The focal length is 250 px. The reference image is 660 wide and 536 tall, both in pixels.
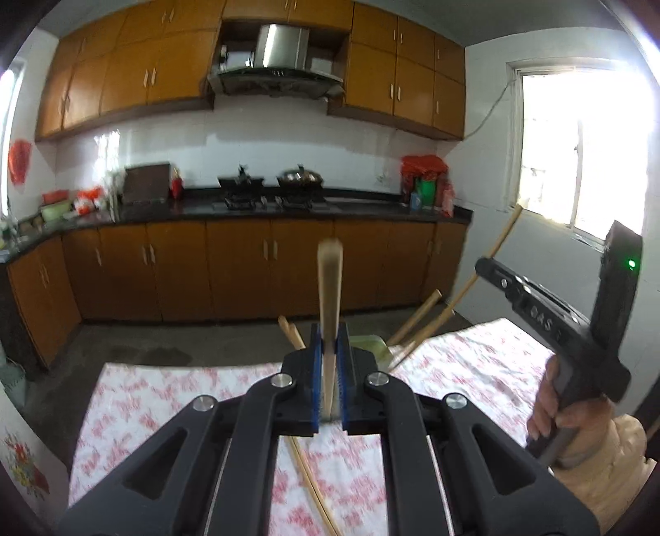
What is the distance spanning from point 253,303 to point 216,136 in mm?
1251

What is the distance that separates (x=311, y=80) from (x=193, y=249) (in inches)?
49.05

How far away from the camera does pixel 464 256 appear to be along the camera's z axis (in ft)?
6.308

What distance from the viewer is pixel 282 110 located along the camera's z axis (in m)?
1.629

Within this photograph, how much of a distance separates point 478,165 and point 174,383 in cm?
223.5

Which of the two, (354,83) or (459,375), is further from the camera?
(354,83)

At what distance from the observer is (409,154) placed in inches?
80.93

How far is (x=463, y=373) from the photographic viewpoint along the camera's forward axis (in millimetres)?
510

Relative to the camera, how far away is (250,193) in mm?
1508

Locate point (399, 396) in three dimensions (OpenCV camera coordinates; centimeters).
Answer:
(2.1, 3.8, 6.7)

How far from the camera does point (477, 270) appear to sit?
0.210 meters

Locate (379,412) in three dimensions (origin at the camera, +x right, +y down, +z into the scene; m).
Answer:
(0.015, 0.043, 0.067)

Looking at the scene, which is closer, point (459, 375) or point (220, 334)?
point (459, 375)

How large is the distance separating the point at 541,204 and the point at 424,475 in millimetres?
2011

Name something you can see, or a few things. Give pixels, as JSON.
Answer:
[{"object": "chopstick", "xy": [330, 288]}]

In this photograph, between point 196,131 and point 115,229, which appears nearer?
point 115,229

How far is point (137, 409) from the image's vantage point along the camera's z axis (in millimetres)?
311

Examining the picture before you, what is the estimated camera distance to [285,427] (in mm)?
63
